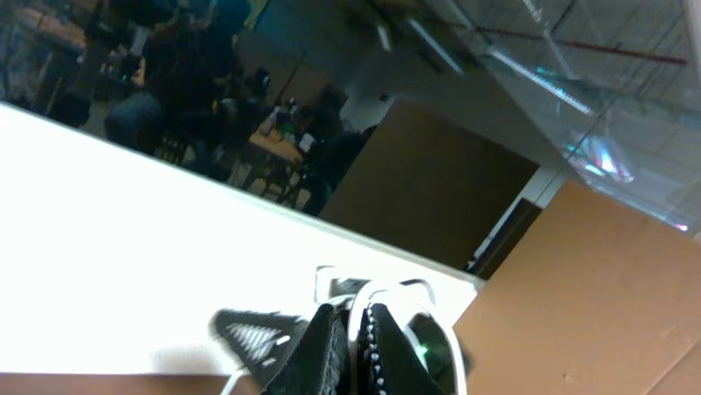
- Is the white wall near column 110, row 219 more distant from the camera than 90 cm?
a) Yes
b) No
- b
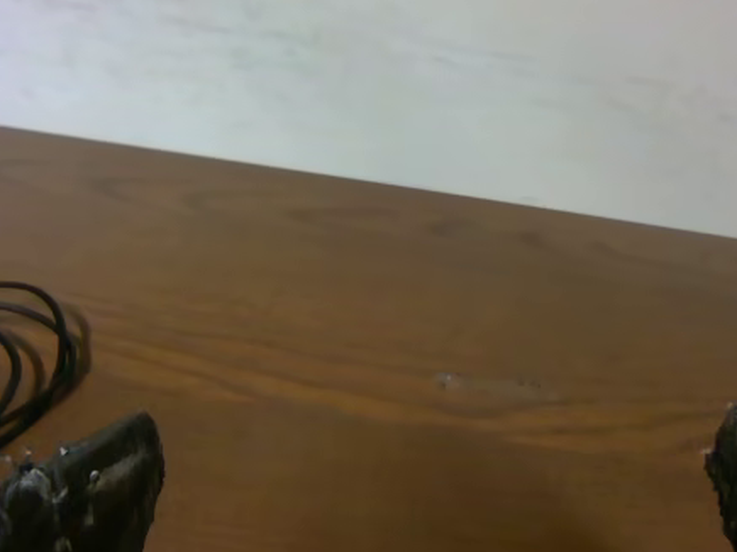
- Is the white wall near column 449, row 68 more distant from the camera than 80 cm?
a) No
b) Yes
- a
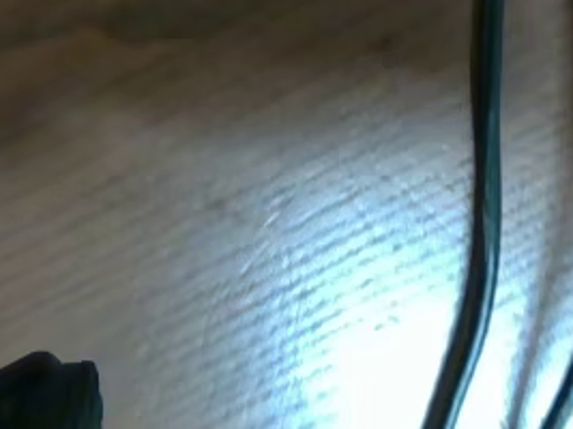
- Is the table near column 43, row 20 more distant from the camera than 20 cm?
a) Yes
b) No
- b
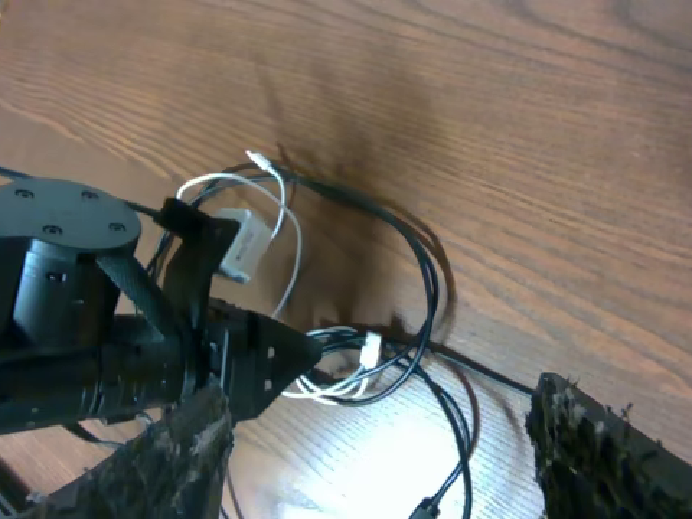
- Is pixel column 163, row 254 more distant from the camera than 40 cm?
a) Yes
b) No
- a
